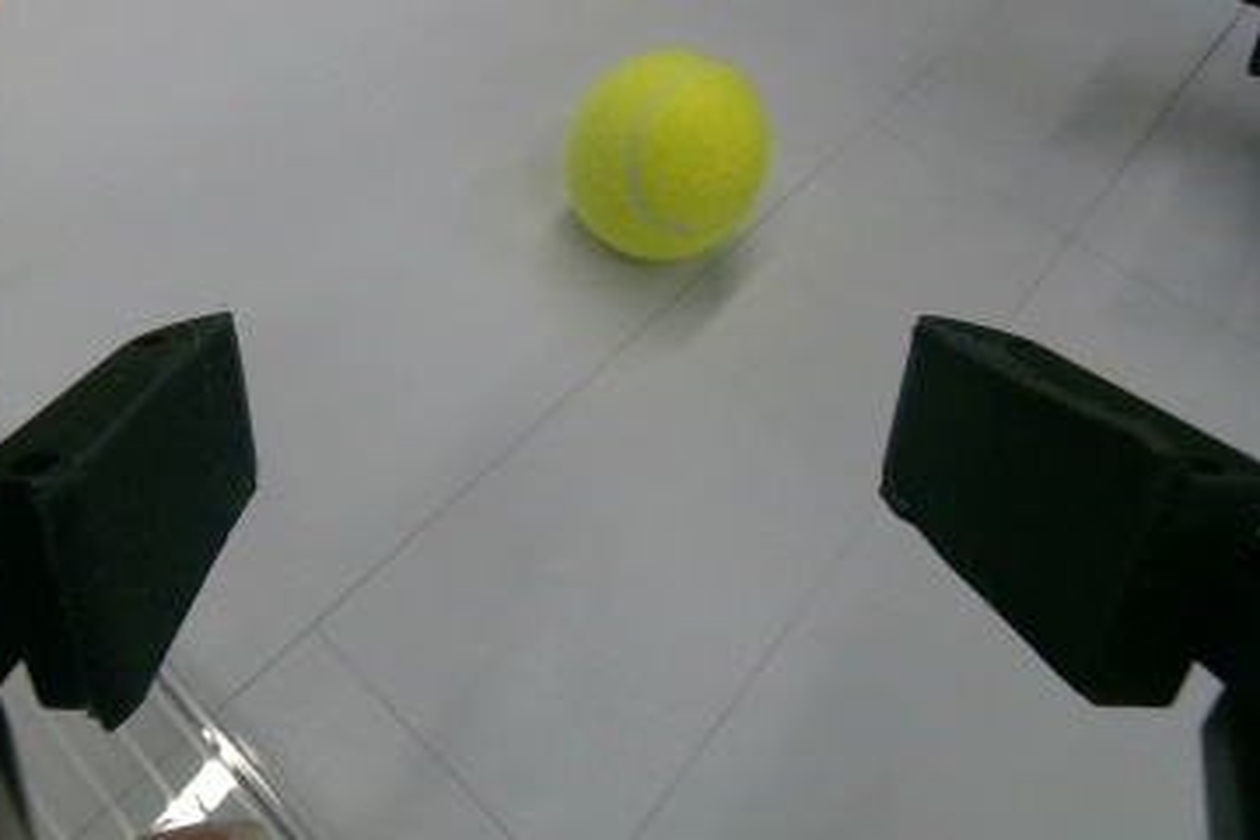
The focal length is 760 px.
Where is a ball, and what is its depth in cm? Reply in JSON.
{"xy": [670, 155], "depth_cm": 22.5}
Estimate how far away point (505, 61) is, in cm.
32.6
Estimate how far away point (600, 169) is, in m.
0.236
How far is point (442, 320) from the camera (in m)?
0.250
